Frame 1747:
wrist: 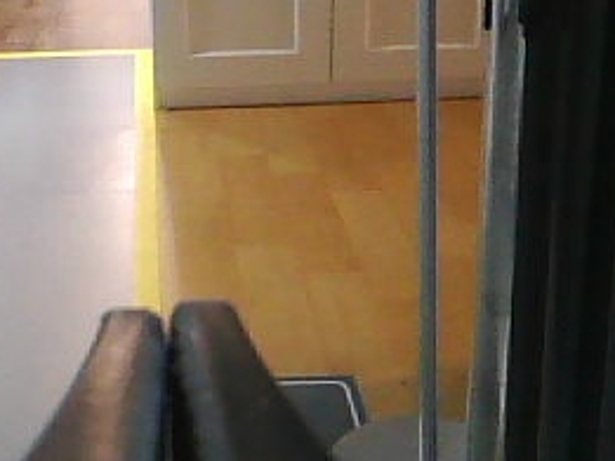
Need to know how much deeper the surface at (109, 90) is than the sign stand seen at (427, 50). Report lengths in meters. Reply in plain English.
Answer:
The camera's distance to the surface at (109, 90) is greater than its distance to the sign stand seen at (427, 50) by 1.95 meters.
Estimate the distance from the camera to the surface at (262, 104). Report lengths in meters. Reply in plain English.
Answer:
The surface at (262, 104) appears at a camera distance of 3.16 meters.
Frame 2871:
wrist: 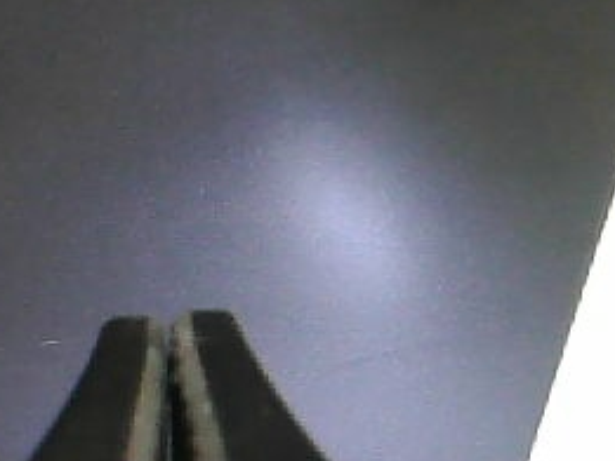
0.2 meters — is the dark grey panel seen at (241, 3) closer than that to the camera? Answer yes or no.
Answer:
no
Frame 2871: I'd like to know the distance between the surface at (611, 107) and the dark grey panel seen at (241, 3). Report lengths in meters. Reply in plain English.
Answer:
The distance separating the surface at (611, 107) and the dark grey panel seen at (241, 3) is roughly 0.21 meters.
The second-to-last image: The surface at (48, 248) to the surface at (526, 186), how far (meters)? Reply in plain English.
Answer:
The surface at (526, 186) lies at a distance from the surface at (48, 248) of about 1.45 meters.
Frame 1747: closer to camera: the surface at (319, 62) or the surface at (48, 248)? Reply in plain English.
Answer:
Checking the surface at (319, 62) against the surface at (48, 248), the one with less depth is the surface at (48, 248).
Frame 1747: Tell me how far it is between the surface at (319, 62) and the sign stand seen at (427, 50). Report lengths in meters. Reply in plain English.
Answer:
The direct distance between the surface at (319, 62) and the sign stand seen at (427, 50) works out to 1.84 meters.
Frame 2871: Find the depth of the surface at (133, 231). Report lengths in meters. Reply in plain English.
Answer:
The surface at (133, 231) appears at a camera distance of 0.61 meters.
